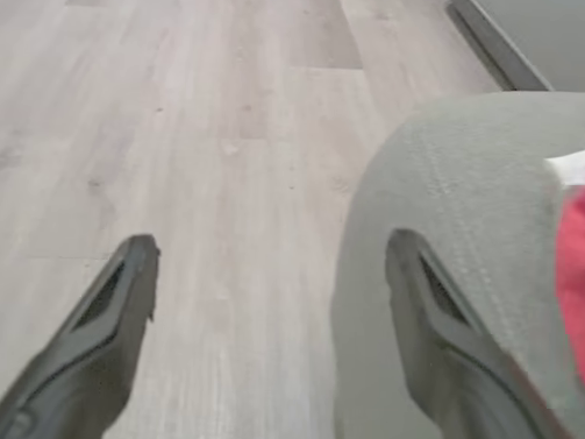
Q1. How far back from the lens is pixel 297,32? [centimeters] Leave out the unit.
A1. 142.7

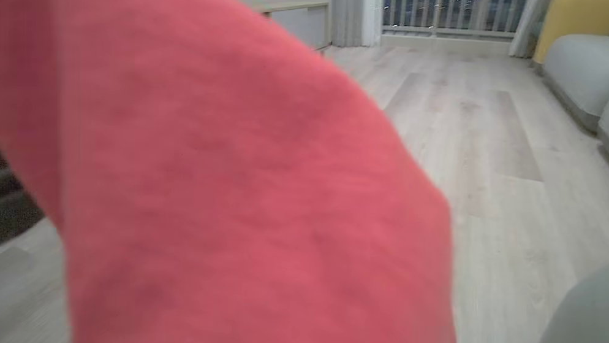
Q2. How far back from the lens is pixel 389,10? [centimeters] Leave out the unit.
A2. 362.5

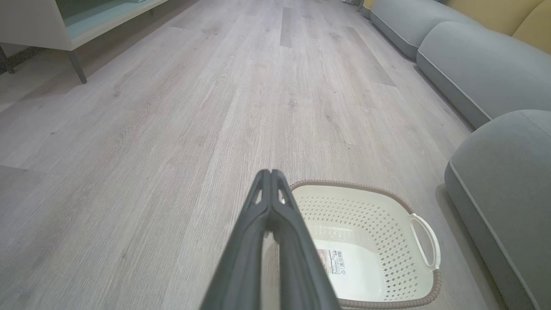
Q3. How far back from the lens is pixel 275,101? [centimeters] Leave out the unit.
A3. 99.3

